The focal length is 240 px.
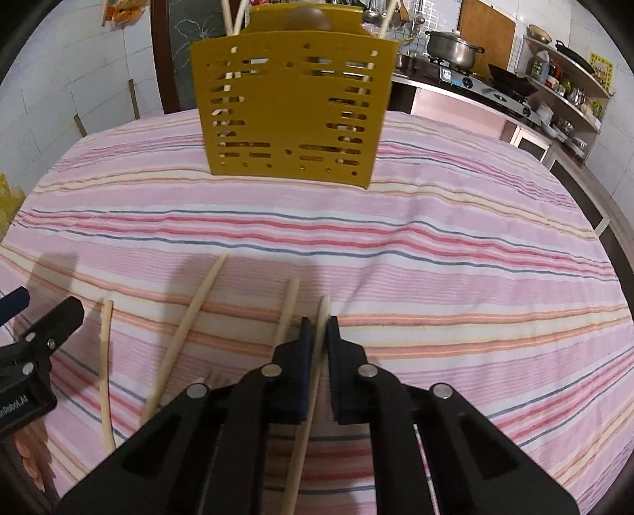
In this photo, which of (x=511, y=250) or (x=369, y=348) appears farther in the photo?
(x=511, y=250)

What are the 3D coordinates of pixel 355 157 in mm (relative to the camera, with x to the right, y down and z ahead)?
(31, -85, 188)

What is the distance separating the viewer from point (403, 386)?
0.069m

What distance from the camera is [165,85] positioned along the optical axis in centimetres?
105.9

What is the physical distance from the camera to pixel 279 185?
0.196 metres

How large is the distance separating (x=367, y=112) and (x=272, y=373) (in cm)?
17.6

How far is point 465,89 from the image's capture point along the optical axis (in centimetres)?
71.6

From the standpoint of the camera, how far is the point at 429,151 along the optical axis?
25.4 cm

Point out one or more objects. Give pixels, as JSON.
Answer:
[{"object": "wooden chopstick", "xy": [313, 376]}, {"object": "pot", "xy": [456, 50]}]

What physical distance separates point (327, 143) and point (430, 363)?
6.78 inches

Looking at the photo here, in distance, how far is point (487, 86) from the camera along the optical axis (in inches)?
27.17

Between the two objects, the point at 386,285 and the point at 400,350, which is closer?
the point at 400,350

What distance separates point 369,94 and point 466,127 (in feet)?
3.605

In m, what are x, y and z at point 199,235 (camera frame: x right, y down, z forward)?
(-0.085, -0.018, 0.160)

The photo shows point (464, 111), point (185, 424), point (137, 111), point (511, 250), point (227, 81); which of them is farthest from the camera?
point (137, 111)

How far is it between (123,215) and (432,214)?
274 mm

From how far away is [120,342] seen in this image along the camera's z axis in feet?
0.351

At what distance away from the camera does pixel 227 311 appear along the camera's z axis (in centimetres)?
12.8
